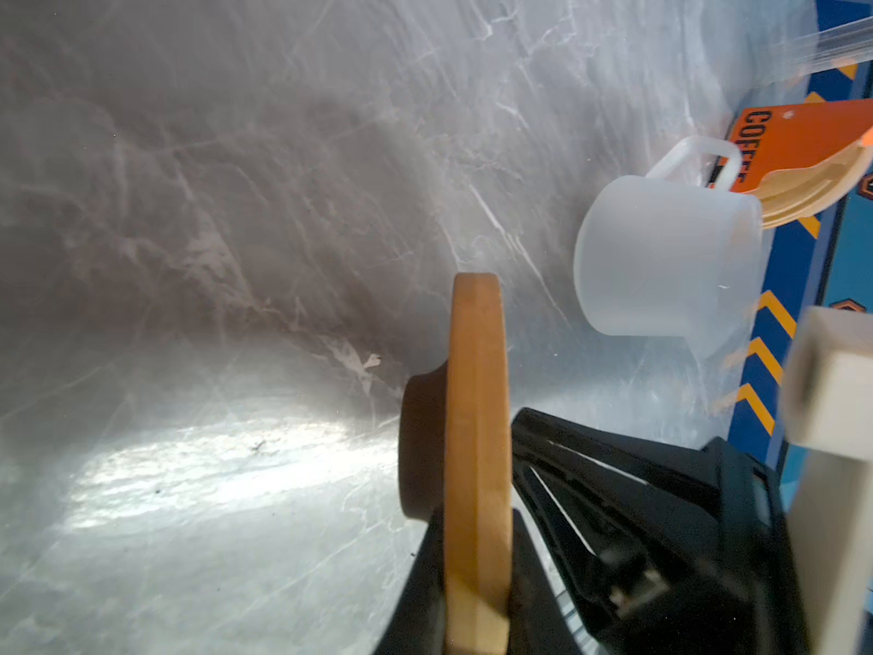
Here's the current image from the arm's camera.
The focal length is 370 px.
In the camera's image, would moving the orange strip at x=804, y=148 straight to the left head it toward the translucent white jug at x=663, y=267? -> yes
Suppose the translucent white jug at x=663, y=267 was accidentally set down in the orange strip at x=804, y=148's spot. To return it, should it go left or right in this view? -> left
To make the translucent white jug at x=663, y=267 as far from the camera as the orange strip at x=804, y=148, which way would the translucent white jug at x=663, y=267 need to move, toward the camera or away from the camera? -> away from the camera
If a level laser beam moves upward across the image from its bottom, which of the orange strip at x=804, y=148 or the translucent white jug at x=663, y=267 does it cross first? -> the translucent white jug
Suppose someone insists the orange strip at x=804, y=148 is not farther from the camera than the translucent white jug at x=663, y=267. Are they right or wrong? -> wrong
